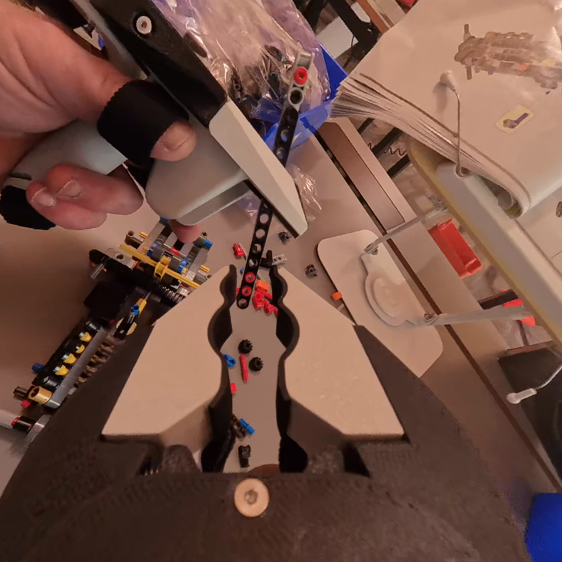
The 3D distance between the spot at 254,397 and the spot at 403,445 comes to twenty-two centimetres.
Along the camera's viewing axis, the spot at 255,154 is thirteen centimetres out.
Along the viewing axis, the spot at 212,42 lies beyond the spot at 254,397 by six centimetres.
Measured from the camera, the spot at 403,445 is six centimetres away.
